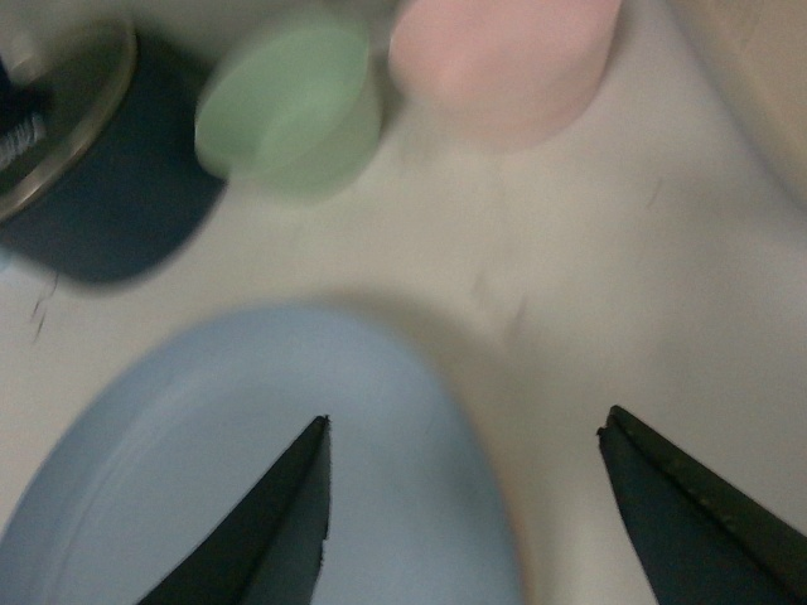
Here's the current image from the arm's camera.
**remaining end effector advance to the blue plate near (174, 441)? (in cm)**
10.7 cm

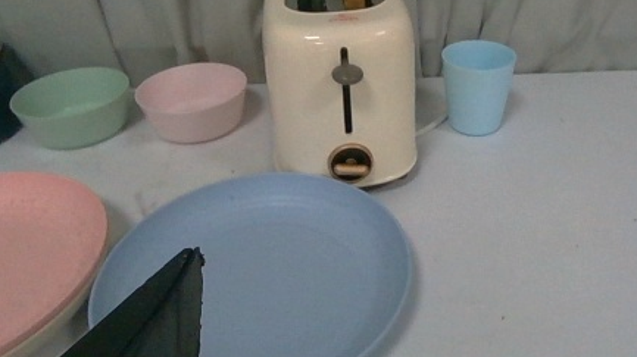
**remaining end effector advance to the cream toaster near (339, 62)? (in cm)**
35.6 cm

